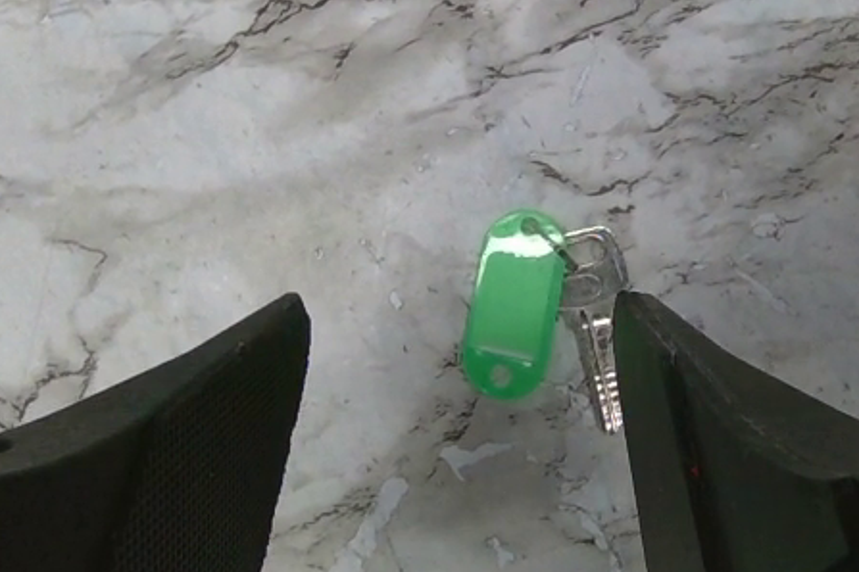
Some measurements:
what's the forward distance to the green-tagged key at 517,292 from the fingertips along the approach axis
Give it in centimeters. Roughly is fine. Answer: About 3 centimeters
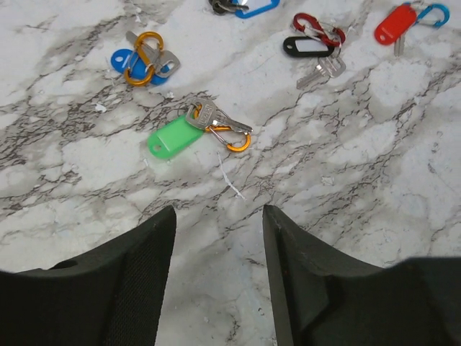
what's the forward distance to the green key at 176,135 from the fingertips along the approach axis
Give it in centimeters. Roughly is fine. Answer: About 8 centimeters
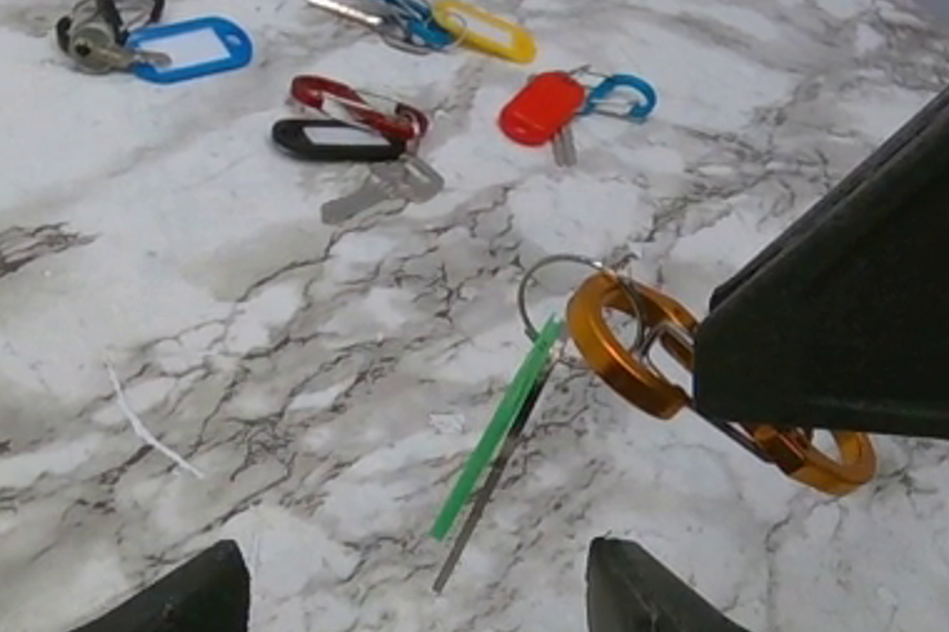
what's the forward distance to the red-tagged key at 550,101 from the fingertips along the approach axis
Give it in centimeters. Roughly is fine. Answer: About 27 centimeters
